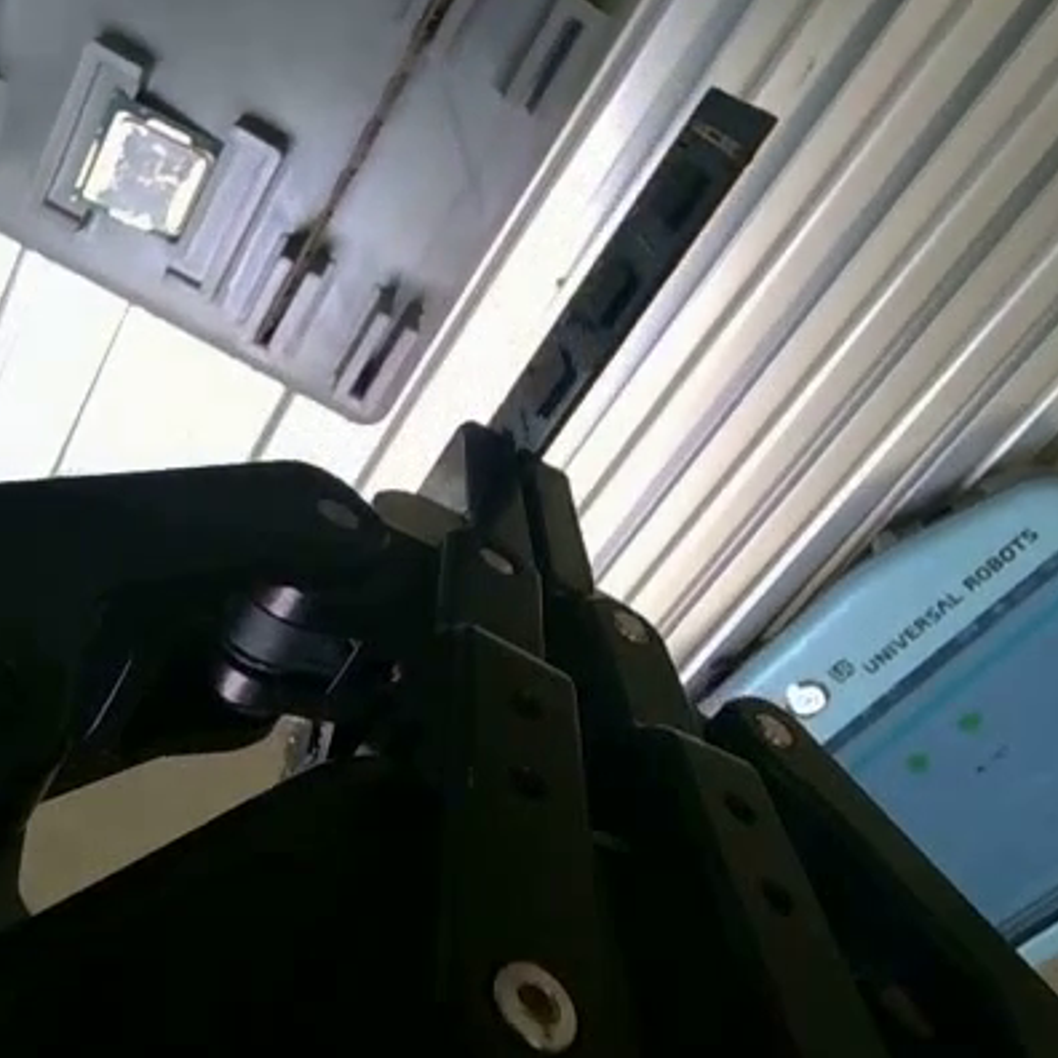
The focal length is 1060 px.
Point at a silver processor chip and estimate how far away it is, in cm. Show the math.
Pixel: (148, 169)
Opposite edges: (95, 147), (195, 197)
Size in the image = sqrt((195 - 95)^2 + (197 - 147)^2) = 112 px
Real size ≈ 3.3 cm
Depth = focal length * real size / size in the image = 1060 * 3.3 / 112 = 31.2 cm
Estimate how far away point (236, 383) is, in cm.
38.3
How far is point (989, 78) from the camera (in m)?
0.335
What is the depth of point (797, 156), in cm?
34.6
